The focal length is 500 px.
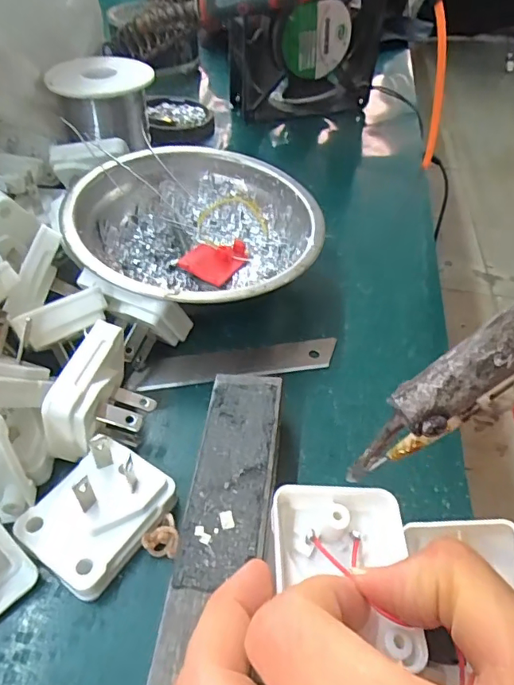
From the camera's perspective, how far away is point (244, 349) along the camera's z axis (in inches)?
9.82

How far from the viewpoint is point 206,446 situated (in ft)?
0.61

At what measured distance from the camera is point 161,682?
0.14 m

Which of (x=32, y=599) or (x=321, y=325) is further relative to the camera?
(x=321, y=325)

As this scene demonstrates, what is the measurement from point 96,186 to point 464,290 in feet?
4.45

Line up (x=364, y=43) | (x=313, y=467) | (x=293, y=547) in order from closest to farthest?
(x=293, y=547)
(x=313, y=467)
(x=364, y=43)

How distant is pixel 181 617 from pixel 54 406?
0.08 m

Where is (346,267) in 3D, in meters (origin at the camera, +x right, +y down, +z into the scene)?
(0.053, -0.045, 0.298)

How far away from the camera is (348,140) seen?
44.0 centimetres

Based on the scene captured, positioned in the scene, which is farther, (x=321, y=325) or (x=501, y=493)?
(x=501, y=493)

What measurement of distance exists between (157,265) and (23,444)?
12.0 centimetres

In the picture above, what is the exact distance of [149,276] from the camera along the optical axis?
0.27 metres

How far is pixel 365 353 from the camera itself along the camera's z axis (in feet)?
0.82

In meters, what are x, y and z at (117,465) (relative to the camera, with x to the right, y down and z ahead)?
(-0.051, 0.045, 0.186)

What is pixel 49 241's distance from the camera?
8.97 inches

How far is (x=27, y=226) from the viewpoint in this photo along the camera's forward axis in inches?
9.88

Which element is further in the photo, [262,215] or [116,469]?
[262,215]

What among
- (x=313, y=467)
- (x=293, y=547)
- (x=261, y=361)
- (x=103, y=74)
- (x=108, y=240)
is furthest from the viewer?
(x=103, y=74)

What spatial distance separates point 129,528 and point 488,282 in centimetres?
148.8

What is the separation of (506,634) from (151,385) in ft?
0.55

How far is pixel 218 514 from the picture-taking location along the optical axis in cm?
16.6

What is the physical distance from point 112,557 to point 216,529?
0.04 meters

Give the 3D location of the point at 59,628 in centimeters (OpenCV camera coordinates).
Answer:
(-6.3, 9.1, 16.1)
